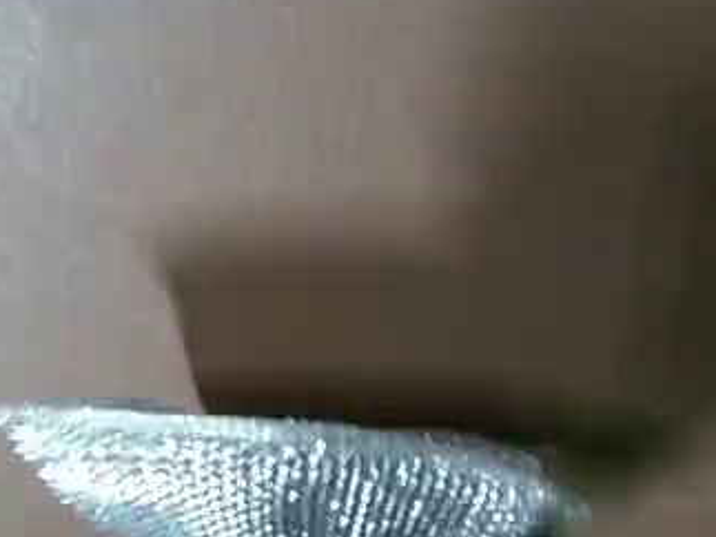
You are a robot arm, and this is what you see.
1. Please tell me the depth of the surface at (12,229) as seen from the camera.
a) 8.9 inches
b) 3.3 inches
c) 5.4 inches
c
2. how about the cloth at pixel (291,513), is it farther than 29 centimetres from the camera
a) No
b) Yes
a
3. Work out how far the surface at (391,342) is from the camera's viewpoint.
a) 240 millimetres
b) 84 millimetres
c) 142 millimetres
c
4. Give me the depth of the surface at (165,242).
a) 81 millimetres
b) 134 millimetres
b
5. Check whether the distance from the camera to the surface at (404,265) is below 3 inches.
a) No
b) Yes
a
